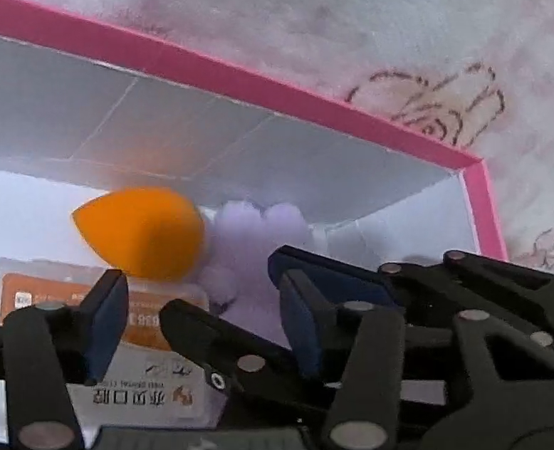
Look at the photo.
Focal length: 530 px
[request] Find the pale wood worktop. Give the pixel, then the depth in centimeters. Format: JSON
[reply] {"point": null, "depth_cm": null}
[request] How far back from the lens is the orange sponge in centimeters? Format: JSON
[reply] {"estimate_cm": 20.1}
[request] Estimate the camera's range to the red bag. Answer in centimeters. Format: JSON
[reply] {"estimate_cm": null}
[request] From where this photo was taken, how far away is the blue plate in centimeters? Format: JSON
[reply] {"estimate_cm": null}
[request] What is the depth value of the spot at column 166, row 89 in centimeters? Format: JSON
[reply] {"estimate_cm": 15.5}
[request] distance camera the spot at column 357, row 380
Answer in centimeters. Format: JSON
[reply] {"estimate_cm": 7.9}
